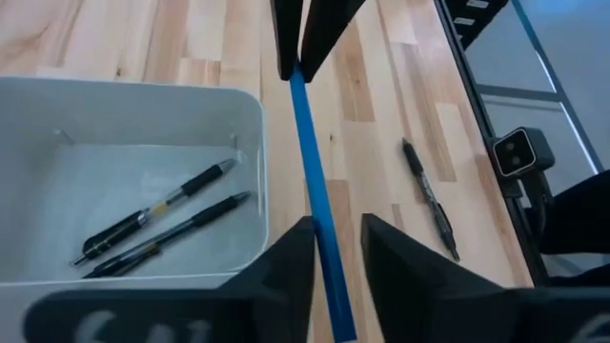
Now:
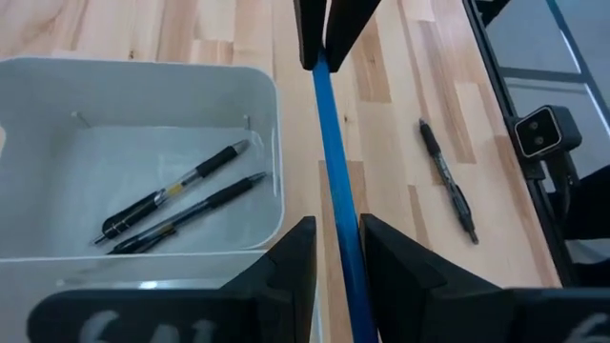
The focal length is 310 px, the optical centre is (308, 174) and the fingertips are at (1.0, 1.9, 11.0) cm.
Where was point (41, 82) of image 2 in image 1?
[24, 101]
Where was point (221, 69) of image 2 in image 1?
[209, 90]
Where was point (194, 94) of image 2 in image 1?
[181, 114]
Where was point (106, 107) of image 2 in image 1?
[91, 125]
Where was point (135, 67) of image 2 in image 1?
[122, 87]
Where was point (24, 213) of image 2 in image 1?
out of view
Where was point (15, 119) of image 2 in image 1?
out of view
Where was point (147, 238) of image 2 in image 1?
[129, 258]
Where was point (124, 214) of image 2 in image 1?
[106, 234]
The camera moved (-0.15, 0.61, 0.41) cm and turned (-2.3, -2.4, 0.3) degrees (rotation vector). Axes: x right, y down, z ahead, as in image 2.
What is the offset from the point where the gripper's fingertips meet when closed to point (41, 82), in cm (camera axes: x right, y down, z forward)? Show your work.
Same point in image 1: (24, 101)
Lens distortion: small
With the camera's turn undone = (24, 101) rotated by (2.3, 2.4, -0.3) degrees = (44, 92)
Disparity in y = 92 - 82 = 10 px
Pixels from centre = 92 - 174 = -82 px
Depth = (focal length × move down - pixels from centre × move ahead) / disparity = (310 × 0.61 - (-82) × 0.41) / 10 = (189.1 - (-33.62)) / 10 = 222.72 / 10 = 22.3 cm
Right of the camera ≈ -19.5 cm
Down from the camera ≈ -6.7 cm
From the fingertips = (right, down, depth) - fingertips = (-19.5, -6.7, 22.3) - (1.0, 1.9, 11.0) = (-20.5, -8.6, 11.3) cm
Between the fingers? no
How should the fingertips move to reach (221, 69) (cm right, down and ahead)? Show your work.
Same point in image 1: (209, 90)
Lens distortion: small
With the camera's turn undone = (209, 90) rotated by (2.3, 2.4, -0.3) degrees = (222, 78)
Disparity in y = 78 - 69 = 9 px, too small to triangulate
Estimated depth ≈ 23.6 cm
Right of the camera = (x - centre x) × depth / focal length = (221 - 308) × 23.6 / 310 = -6.6 cm
Down from the camera = (y - centre y) × depth / focal length = (69 - 174) × 23.6 / 310 = -8.0 cm
From the fingertips = (right, down, depth) - fingertips = (-6.6, -8.0, 23.6) - (1.0, 1.9, 11.0) = (-7.6, -9.9, 12.6) cm
Between the fingers? no
